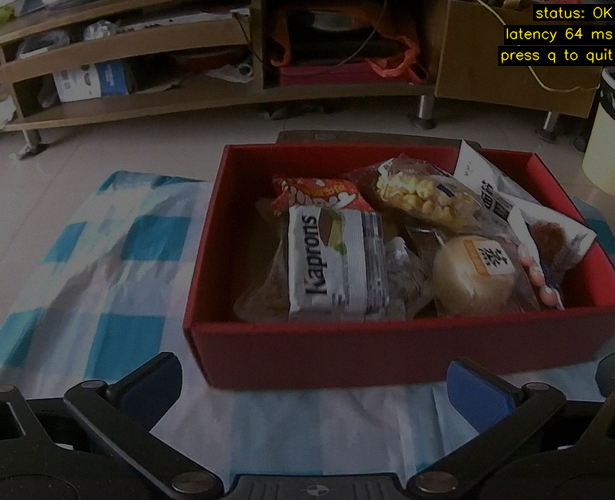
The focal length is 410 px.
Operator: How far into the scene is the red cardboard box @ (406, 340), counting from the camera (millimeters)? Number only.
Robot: 211
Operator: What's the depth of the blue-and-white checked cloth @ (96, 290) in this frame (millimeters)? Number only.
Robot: 301
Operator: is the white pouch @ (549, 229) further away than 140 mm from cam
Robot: yes
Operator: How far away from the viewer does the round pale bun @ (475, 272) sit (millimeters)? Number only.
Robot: 251
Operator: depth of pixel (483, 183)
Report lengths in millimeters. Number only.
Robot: 306
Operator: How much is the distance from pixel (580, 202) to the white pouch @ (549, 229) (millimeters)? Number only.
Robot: 186
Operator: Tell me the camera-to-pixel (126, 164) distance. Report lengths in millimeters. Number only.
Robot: 929
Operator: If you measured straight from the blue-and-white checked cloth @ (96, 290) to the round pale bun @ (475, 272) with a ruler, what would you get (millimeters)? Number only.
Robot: 282
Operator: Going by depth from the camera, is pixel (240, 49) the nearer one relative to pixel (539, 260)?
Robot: no
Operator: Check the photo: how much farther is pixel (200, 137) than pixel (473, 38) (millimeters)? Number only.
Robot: 238
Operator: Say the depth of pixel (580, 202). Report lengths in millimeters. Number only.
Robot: 394
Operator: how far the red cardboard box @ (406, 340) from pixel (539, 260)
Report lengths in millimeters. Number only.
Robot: 124
